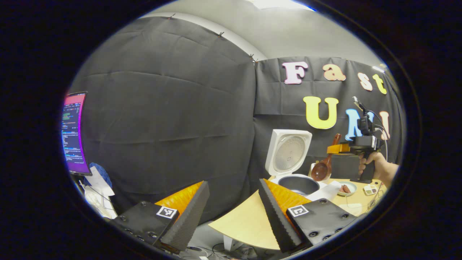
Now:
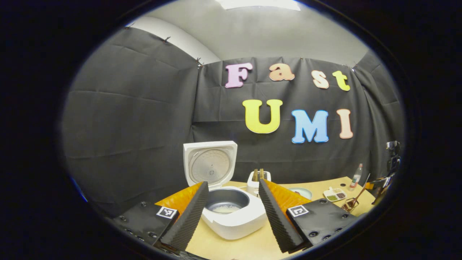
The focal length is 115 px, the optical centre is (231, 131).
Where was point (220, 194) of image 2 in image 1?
[290, 181]
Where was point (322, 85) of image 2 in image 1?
[367, 87]
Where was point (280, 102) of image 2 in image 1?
[336, 101]
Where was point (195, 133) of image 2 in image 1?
[255, 125]
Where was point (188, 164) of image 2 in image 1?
[276, 148]
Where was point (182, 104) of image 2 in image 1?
[245, 96]
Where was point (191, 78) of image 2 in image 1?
[249, 72]
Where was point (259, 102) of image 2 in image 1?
[318, 99]
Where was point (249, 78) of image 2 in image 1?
[306, 76]
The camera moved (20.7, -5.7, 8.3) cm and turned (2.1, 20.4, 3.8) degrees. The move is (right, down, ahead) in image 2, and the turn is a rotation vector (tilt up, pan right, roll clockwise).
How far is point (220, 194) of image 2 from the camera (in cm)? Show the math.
Match in image 1: (290, 181)
Lens distortion: too large to triangulate
Estimated depth ≈ 55.1 cm
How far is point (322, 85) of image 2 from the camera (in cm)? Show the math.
Match in image 1: (367, 87)
Lens distortion: too large to triangulate
Estimated depth ≈ 78.7 cm
